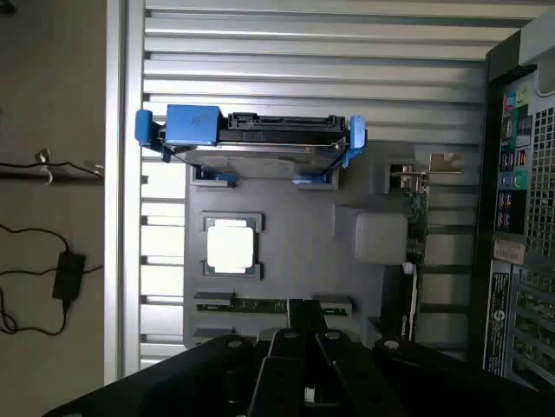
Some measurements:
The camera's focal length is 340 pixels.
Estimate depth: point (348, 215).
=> Maybe 25 cm.
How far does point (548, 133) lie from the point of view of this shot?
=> I'd estimate 25 cm.
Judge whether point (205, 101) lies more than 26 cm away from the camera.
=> yes
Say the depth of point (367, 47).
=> Approximately 33 cm.
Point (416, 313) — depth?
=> 25 cm, roughly.
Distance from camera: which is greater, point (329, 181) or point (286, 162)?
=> It would be point (329, 181).
